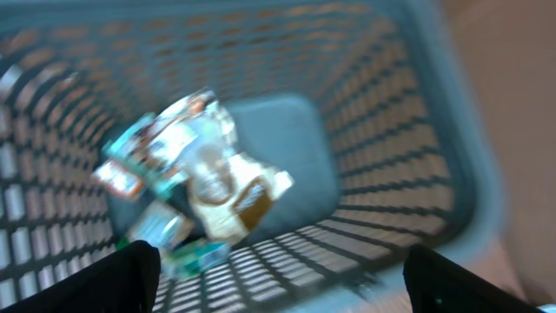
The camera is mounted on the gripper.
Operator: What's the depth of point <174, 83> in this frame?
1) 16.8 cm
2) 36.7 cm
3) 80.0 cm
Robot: 2
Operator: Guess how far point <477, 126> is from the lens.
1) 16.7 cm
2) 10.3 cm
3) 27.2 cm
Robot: 3
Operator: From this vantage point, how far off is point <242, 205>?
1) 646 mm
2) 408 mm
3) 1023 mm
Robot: 2
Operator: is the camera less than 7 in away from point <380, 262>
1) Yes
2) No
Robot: 2
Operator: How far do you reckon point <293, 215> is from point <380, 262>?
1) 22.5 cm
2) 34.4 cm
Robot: 1
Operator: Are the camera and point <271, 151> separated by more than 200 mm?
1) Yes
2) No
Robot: 1
